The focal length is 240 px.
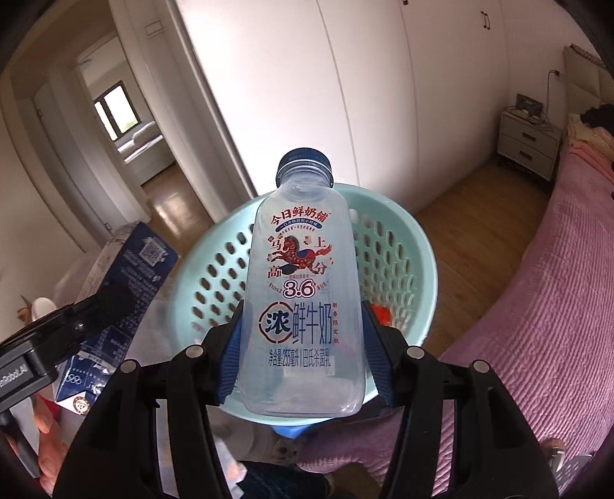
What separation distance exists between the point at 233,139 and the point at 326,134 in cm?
27.9

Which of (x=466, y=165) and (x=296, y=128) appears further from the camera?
(x=466, y=165)

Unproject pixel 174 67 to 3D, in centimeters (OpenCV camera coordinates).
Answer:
(-57.2, -79.4, 67.6)

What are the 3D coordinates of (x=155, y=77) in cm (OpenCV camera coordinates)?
(-65.1, -74.3, 65.8)

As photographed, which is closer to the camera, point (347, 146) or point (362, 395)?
point (362, 395)

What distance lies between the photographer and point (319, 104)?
570 millimetres

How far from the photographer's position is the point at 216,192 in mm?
1151

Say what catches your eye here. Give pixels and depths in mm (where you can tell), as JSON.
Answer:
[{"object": "clear plastic milk bottle", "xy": [303, 291]}, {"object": "mint-green perforated basket", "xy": [406, 245], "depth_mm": 210}, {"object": "open doorway", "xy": [126, 126], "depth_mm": 3340}, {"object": "pink ribbed cover", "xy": [537, 307]}, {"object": "grey nightstand", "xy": [529, 143]}]

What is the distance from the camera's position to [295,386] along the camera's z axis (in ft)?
0.268

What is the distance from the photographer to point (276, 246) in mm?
117

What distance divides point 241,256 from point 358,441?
0.331 meters

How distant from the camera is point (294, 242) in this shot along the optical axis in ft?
0.384

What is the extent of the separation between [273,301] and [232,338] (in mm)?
25

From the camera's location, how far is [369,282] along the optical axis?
0.333m

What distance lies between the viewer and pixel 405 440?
0.041 metres

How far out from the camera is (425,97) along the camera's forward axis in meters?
0.731

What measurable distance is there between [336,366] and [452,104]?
1.257 meters

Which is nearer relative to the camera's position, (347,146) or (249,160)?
(249,160)
